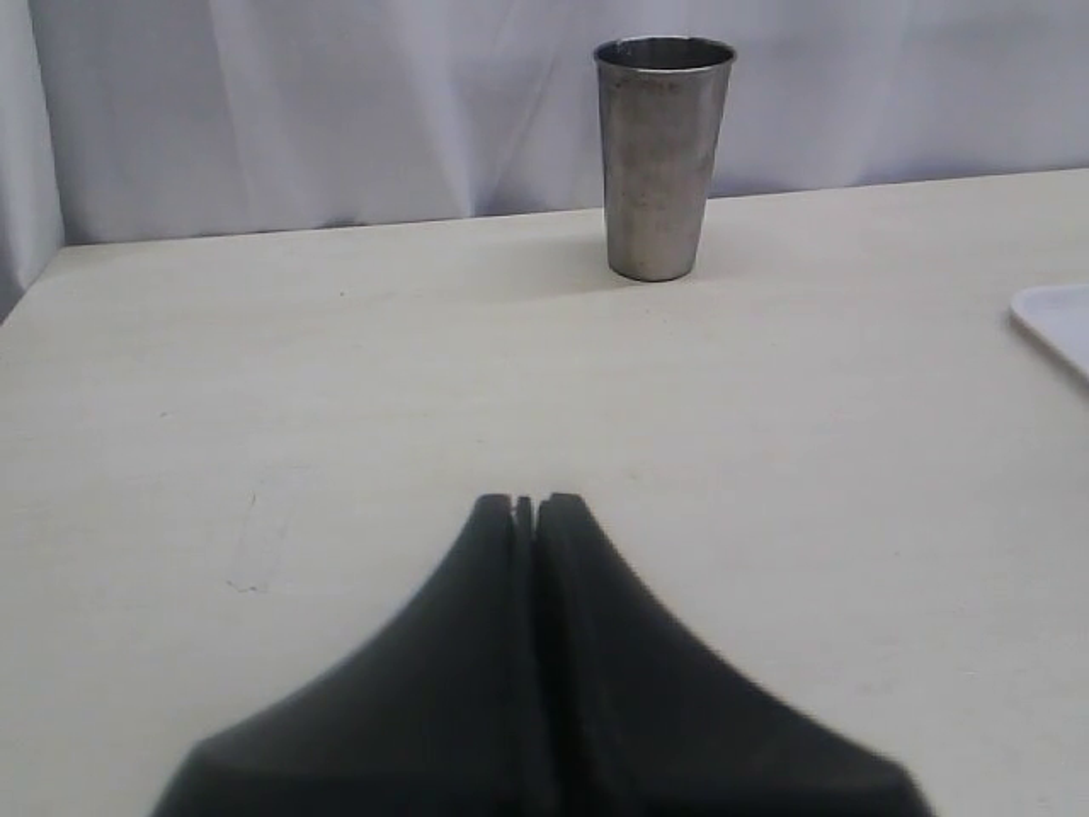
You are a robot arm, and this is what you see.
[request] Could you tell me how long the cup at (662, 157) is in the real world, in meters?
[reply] 0.159 m
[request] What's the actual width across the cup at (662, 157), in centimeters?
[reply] 7.2 cm
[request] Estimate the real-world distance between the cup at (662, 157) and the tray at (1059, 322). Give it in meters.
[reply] 0.260 m
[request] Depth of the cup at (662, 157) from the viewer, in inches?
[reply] 20.3 in
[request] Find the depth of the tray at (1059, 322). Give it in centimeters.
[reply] 51.2 cm
